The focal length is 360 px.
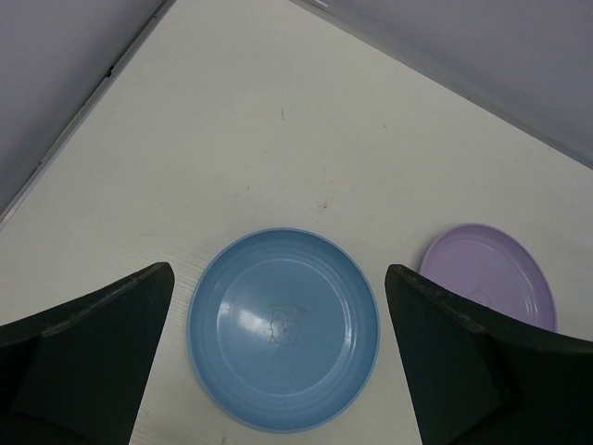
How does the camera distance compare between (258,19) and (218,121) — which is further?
(258,19)

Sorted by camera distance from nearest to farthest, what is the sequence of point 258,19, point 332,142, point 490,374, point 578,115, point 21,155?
1. point 490,374
2. point 21,155
3. point 332,142
4. point 258,19
5. point 578,115

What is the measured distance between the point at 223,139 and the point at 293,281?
0.189 m

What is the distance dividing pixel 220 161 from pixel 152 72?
5.62 inches

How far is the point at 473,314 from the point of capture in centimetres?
8.9

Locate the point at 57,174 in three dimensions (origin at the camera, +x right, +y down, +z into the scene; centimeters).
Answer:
(-24.4, -5.6, 37.3)

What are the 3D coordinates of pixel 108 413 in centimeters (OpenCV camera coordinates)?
(-5.1, 5.1, 9.9)

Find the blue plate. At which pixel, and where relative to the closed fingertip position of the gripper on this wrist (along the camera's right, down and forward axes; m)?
[283, 344], offset (-0.004, 0.102, 0.223)

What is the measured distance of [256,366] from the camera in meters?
0.358

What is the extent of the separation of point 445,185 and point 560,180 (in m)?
0.222

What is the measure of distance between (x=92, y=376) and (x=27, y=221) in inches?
13.29

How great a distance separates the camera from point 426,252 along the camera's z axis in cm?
45.8

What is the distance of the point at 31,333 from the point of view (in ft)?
0.248

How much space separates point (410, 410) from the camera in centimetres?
39.0

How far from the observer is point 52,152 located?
0.389 m

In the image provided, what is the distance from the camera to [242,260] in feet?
1.250

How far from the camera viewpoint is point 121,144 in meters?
0.401

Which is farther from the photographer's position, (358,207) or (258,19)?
(258,19)
